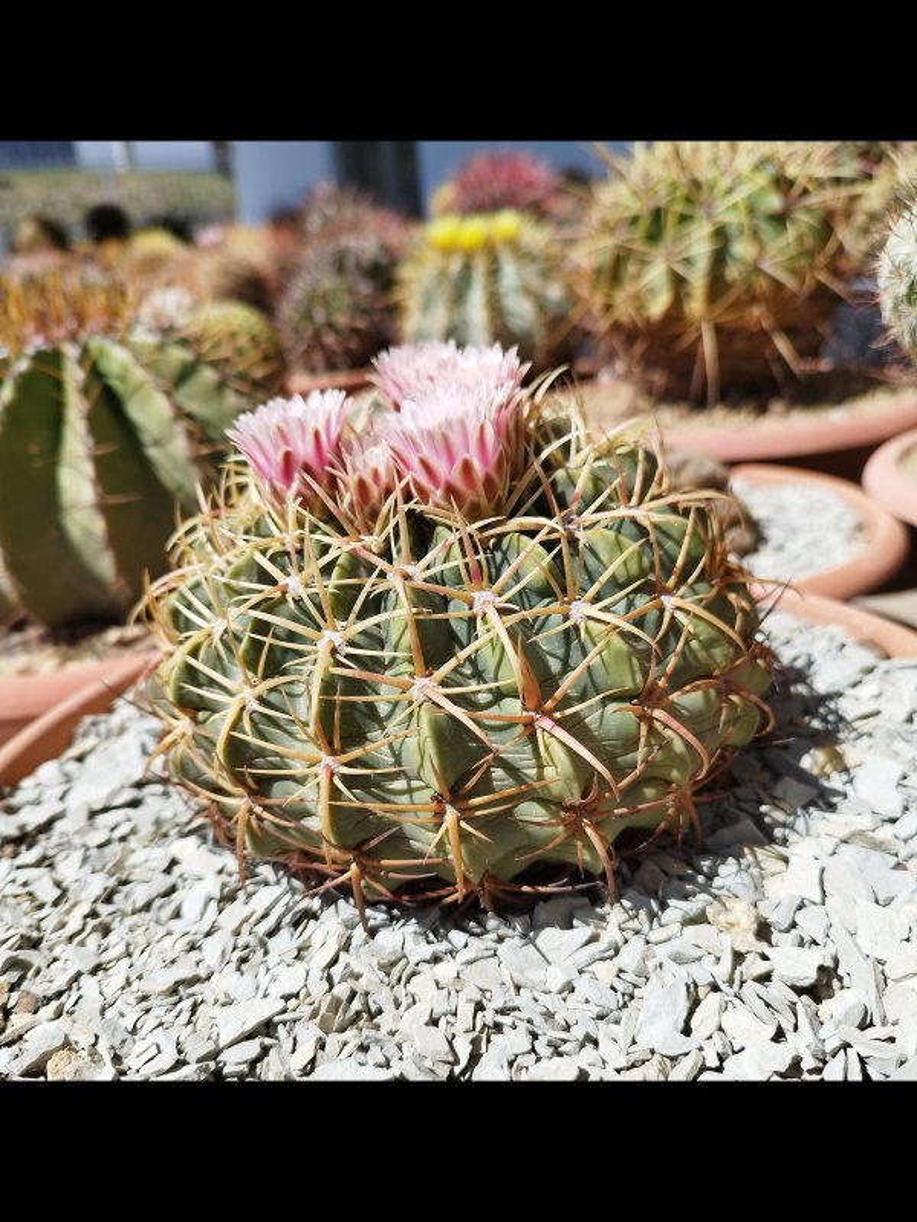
Q1. Is the pink cactus flower at (x=443, y=368) nearer the camera than the blurred background cactus at (x=717, y=263), or is it the reverse? Tell me briefly.
A1. The pink cactus flower, by the look of it.

Q2. Longest visible extent of the pink cactus flower at (x=443, y=368) (centimeters)? Tell me briefly.
A2. Roughly 5.1 cm at its longest.

Q3. In this picture, how far from the camera is the terracotta pot at (x=871, y=527) (centimeters)? Tell me briefly.
A3. I'd estimate 76.0 cm.

